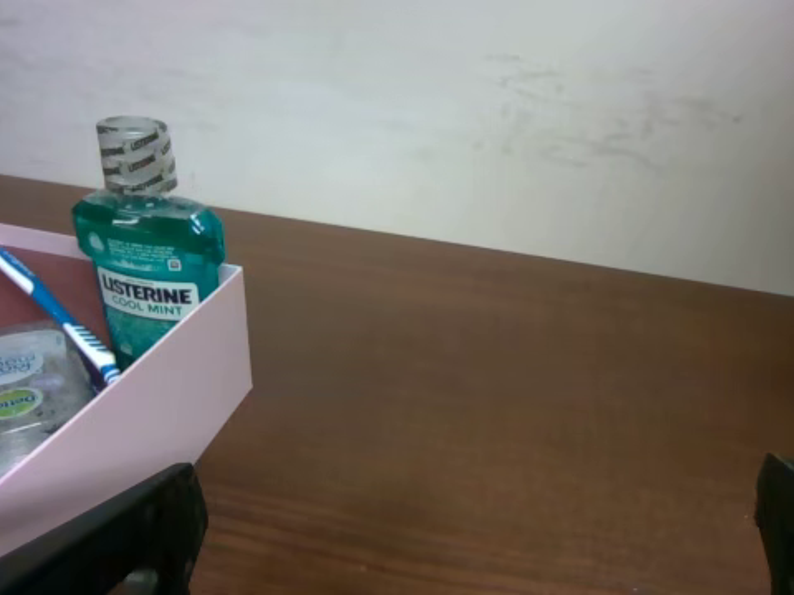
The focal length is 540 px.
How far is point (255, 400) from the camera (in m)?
0.36
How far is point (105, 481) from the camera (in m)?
0.23
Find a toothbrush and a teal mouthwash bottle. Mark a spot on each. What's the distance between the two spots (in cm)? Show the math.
Toothbrush: pixel (90, 346), depth ≈ 31.6 cm
Teal mouthwash bottle: pixel (148, 232), depth ≈ 27.6 cm
Difference in the image plane ≈ 8.6 cm
Depth difference = 31.6 - 27.6 = 4.0 cm
Straight-line distance = √(difference in the image plane² + depth difference²) = √(8.6² + 4.0²) = 9.5 cm
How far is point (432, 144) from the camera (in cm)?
57.8
